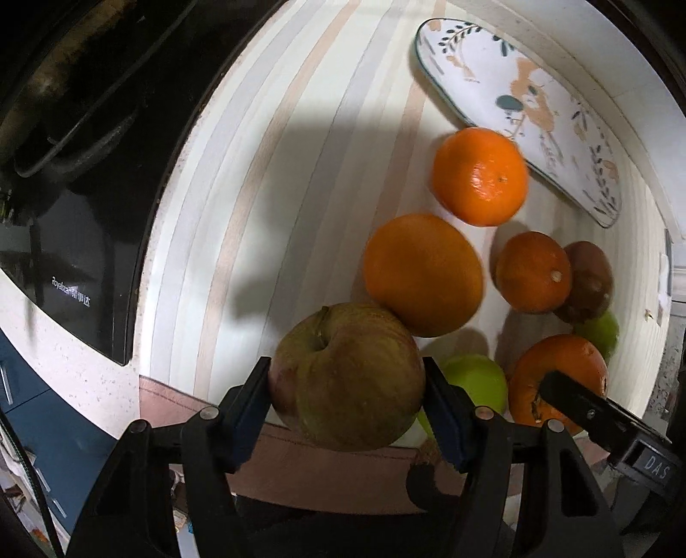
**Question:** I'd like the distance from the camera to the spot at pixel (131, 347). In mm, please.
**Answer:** 154 millimetres.

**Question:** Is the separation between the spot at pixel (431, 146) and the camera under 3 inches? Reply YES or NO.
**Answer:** NO

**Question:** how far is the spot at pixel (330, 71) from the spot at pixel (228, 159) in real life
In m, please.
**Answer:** I'd say 0.111 metres.

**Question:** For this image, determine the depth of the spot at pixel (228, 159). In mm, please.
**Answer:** Around 157 millimetres.

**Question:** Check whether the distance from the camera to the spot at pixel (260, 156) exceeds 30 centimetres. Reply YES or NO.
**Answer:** NO

